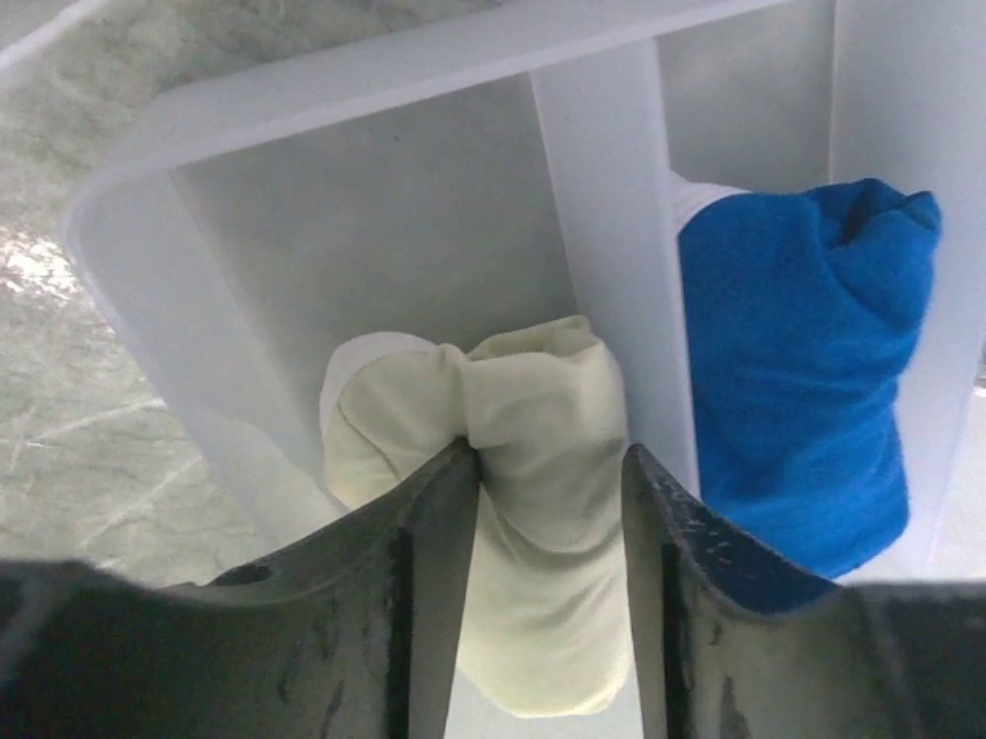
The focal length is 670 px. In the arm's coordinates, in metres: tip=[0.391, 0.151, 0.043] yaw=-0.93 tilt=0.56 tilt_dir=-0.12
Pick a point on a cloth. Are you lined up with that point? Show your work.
Cloth: at (524, 393)
Spot straight below the gripper: (547, 451)
Error right in the image ≈ -0.008 m
Error up in the image ≈ 0.024 m
Image right, in the arm's axes = (cos(yaw), sin(yaw)) = (cos(-0.93), sin(-0.93)) = (0.598, -0.802)
Image up, in the arm's axes = (-sin(yaw), cos(yaw)) = (0.802, 0.598)
Move = error right * image right + error up * image up = -0.008 * (0.598, -0.802) + 0.024 * (0.802, 0.598) = (0.014, 0.021) m
Goal = tip + move = (0.391, 0.151) + (0.014, 0.021) = (0.405, 0.172) m
Length of the move = sqrt(0.014^2 + 0.021^2) = 0.025 m
Lined up (within 0.02 m)? 0.025 >= 0.02, so no
